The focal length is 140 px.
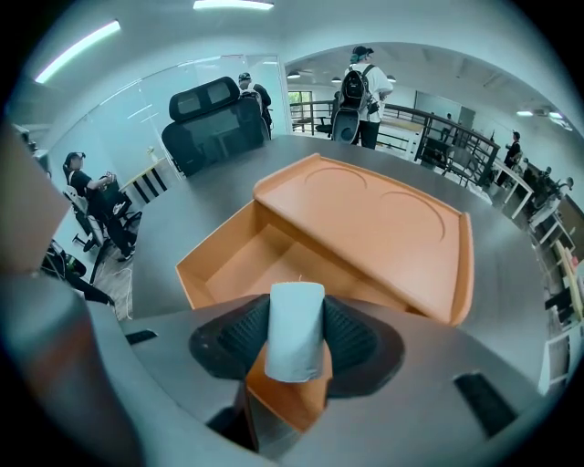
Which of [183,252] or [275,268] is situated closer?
[275,268]

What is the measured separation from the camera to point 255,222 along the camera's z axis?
0.684 feet

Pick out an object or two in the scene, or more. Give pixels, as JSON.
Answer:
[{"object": "small white roll", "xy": [295, 329]}]

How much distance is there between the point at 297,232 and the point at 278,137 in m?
0.761

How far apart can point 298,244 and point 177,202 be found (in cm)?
42.2

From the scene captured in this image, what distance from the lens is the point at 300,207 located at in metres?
0.157

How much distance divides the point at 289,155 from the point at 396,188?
15.78 inches

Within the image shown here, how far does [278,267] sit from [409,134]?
6.772 ft

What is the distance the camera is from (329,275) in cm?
16.3

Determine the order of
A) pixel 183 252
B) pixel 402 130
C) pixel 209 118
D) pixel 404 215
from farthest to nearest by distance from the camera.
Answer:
pixel 402 130 → pixel 209 118 → pixel 183 252 → pixel 404 215

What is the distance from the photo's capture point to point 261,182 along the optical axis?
18.1 centimetres

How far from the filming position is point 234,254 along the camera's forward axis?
0.202 meters

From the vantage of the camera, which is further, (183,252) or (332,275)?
(183,252)

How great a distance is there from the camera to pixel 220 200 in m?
0.316

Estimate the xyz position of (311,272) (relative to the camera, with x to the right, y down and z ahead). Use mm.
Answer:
(22, 53, 170)

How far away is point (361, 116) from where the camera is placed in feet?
3.796

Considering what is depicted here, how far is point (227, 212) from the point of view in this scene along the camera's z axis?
27.7cm

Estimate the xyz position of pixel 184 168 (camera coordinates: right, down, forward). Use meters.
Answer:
(-0.565, -0.322, 0.563)
